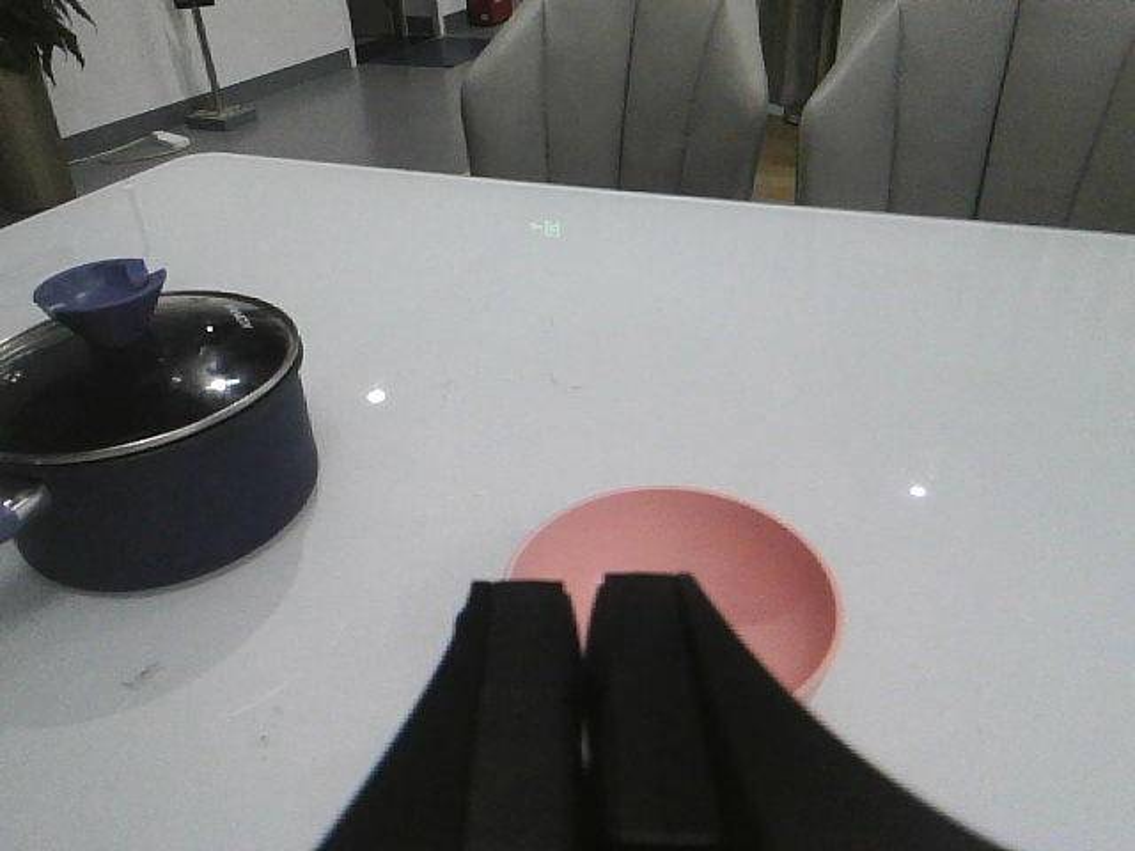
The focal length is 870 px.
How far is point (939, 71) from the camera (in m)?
1.161
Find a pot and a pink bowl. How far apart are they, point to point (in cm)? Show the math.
Pot: pixel (160, 444), depth: about 39.9 cm
Pink bowl: pixel (767, 580), depth: about 38.6 cm
Offset across the image: about 27.9 cm
Depth offset = 39.9 - 38.6 = 1.3 cm
Total distance = sqrt(offset across the image^2 + depth offset^2) = sqrt(27.9^2 + 1.3^2) = 27.9 cm
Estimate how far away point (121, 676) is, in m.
0.401
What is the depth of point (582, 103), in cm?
138.5
